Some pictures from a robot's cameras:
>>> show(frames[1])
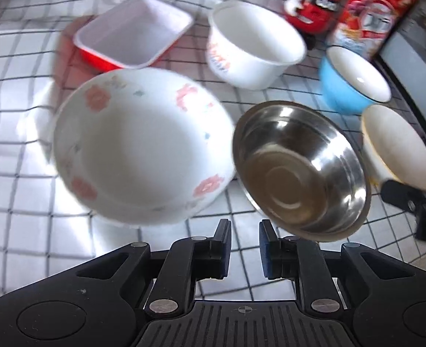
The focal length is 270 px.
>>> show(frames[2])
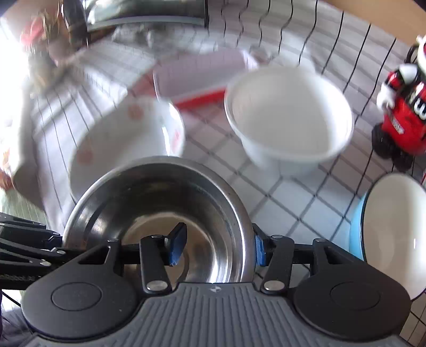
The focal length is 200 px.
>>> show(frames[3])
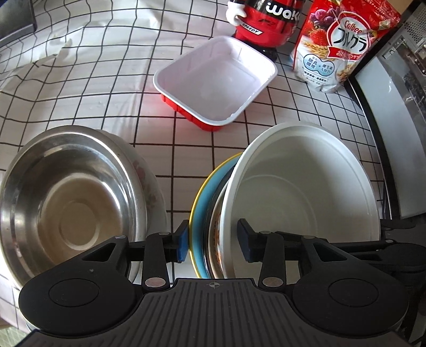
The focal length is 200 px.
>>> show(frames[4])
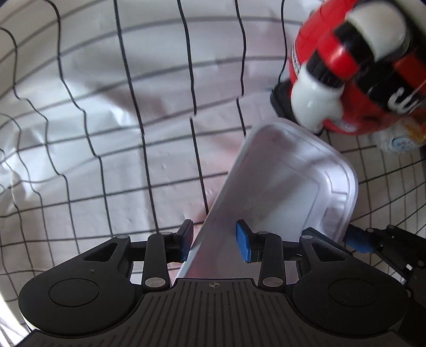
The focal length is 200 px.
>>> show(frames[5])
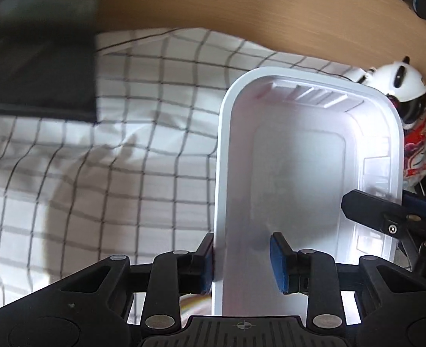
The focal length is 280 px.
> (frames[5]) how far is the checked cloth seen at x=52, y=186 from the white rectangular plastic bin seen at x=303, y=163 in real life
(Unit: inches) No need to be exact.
11
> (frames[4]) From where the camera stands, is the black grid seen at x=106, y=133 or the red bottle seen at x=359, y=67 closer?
red bottle
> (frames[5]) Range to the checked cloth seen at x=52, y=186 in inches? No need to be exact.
12
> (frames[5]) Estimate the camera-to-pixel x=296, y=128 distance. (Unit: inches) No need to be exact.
7
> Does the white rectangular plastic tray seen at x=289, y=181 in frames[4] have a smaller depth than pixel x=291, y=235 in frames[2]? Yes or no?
yes
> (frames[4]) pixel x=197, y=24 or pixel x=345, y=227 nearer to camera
pixel x=197, y=24
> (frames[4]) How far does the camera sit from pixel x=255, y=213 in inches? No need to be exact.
7
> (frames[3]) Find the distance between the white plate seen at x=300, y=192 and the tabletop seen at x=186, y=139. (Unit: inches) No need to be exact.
6
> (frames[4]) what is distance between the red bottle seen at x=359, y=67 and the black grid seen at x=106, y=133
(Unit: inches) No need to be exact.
7
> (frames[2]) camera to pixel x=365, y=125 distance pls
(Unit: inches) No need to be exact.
11
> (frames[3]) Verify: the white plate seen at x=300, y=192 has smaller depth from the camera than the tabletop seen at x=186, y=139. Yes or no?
yes
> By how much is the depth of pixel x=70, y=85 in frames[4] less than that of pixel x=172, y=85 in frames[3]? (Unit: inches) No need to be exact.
6
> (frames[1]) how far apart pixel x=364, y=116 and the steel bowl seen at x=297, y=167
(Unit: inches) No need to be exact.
5
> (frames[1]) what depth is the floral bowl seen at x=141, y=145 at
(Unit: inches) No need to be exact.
12
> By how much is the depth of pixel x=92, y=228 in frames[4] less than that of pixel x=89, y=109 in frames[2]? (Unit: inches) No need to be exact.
8
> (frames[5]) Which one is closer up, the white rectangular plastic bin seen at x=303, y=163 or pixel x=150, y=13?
white rectangular plastic bin seen at x=303, y=163
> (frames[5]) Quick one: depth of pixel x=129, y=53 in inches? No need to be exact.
13
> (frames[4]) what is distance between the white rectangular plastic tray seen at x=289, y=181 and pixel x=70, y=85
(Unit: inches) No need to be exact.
8
